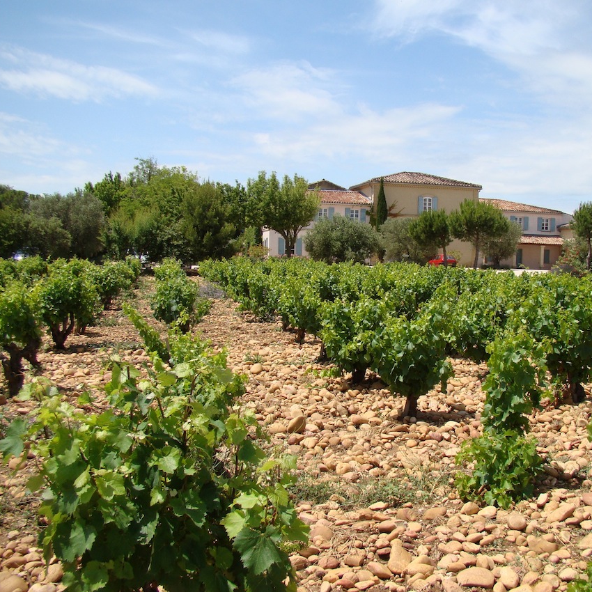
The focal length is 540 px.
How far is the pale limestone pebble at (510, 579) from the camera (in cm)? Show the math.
Edges: (500, 569), (517, 586)
Physical size ≈ 13.6 cm
Size in the image = √((517 − 500)² + (586 − 569)²) = 24 px
Depth = focal length × physical size / size in the image = 540 × 13.6 / 24 = 306.0 cm
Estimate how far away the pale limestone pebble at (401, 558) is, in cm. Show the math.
Edges: (399, 539), (393, 573)
Physical size ≈ 20.9 cm
Size in the image = √((399 − 393)² + (573 − 539)²) = 35 px
Depth = focal length × physical size / size in the image = 540 × 20.9 / 35 = 322.5 cm
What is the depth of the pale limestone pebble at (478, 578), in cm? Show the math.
Edges: (456, 576), (495, 579)
Physical size ≈ 22.1 cm
Size in the image = √((495 − 456)² + (579 − 576)²) = 39 px
Depth = focal length × physical size / size in the image = 540 × 22.1 / 39 = 306.0 cm
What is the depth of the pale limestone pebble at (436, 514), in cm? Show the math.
Edges: (422, 516), (446, 509)
Physical size ≈ 18.2 cm
Size in the image = √((446 − 422)² + (516 − 509)²) = 25 px
Depth = focal length × physical size / size in the image = 540 × 18.2 / 25 = 393.1 cm
